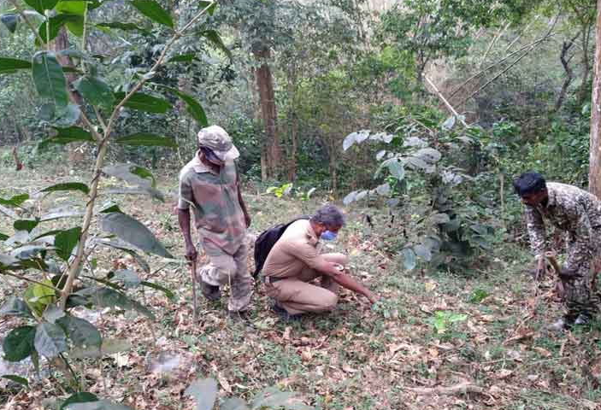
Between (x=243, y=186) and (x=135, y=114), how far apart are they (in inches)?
106

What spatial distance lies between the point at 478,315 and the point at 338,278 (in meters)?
1.47

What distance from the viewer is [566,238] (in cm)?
421

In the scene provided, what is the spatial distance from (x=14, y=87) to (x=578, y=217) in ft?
47.8

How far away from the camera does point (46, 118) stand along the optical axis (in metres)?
1.25

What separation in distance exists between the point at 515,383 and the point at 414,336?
87 cm

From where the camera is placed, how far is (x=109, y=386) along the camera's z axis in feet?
10.4

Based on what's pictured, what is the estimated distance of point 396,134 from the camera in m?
5.50

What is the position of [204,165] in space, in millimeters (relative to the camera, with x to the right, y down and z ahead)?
(-793, -329, 3997)

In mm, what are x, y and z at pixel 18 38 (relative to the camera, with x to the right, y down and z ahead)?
(-7386, -4376, 12810)

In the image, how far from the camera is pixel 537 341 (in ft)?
13.3

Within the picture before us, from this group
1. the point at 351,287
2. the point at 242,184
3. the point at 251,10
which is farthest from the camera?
the point at 242,184

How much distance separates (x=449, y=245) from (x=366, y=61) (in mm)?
6355

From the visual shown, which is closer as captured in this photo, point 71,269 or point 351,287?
point 71,269

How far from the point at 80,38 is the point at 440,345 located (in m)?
3.59

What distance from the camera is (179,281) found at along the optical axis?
496 centimetres

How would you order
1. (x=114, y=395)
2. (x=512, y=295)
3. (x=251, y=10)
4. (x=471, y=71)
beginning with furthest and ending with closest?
(x=471, y=71) > (x=251, y=10) > (x=512, y=295) > (x=114, y=395)

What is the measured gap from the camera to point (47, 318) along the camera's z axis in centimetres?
133

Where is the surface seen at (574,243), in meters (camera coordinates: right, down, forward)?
(2.32, 0.33, 3.99)

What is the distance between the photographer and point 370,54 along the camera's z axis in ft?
35.9

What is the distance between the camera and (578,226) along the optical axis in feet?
12.8

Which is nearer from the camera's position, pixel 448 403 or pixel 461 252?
pixel 448 403

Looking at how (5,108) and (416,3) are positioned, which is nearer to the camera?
(416,3)
